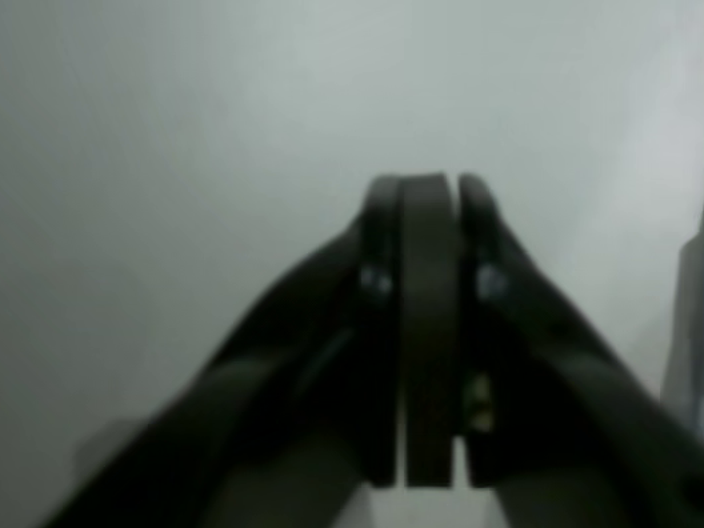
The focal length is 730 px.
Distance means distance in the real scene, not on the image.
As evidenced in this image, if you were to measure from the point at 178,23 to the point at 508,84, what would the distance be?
103 millimetres

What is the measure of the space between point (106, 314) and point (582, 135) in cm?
15.2

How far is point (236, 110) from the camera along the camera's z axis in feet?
0.720

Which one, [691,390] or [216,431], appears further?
[691,390]

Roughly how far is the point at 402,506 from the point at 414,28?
138 mm

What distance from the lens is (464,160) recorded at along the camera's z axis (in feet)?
0.665

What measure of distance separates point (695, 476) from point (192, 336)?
0.180 meters

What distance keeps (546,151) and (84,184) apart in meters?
0.141

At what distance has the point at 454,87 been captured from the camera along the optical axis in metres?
0.203

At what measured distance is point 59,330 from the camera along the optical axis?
0.235 m

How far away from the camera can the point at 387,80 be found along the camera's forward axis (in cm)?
20.8

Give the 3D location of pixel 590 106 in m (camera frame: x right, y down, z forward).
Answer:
(0.066, -0.044, 0.193)

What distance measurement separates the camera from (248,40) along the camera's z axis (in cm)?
21.8

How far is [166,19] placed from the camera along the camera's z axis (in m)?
0.225

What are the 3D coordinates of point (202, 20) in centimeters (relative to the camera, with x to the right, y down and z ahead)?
(-4.5, -7.4, 22.2)

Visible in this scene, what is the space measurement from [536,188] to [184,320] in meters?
0.112

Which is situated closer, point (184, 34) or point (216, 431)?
point (216, 431)

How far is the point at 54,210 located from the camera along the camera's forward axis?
9.23 inches

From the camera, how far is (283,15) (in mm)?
215

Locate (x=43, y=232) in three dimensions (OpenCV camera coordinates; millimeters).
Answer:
(-95, -10, 235)
